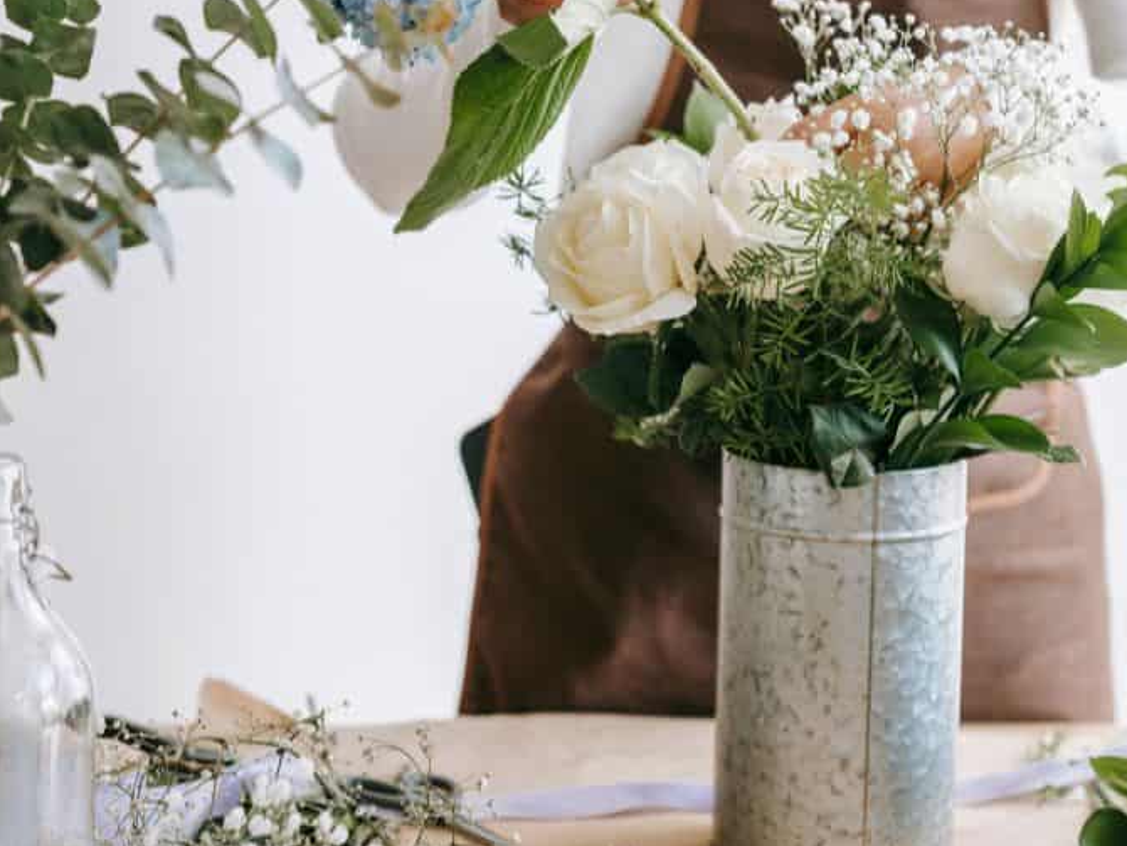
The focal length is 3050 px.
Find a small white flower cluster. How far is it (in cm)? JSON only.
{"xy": [927, 91], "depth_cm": 143.6}
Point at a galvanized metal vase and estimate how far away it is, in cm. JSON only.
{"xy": [841, 673], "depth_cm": 146.5}
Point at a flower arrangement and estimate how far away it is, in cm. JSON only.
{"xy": [865, 253], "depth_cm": 141.6}
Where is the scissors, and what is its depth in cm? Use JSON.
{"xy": [429, 804], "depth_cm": 149.1}
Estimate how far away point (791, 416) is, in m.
1.464
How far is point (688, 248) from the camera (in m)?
1.445
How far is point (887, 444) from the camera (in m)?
1.462
